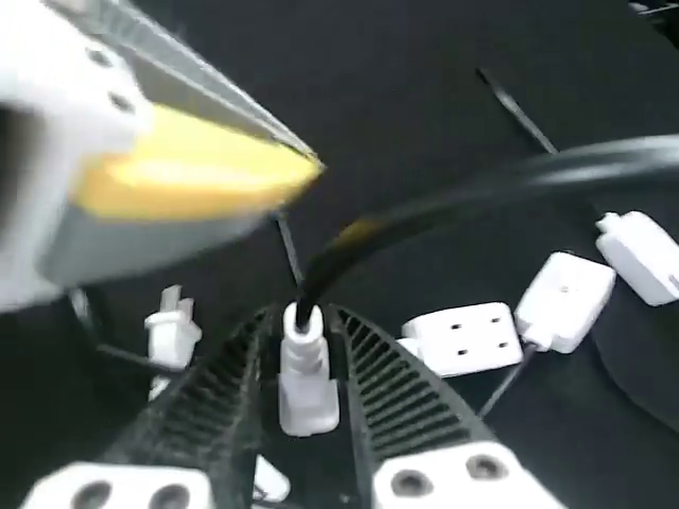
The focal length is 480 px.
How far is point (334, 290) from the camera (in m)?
0.233
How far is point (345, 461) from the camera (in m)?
0.206
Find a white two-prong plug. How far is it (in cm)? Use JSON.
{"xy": [308, 388], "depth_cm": 12.2}
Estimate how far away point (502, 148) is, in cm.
29.5
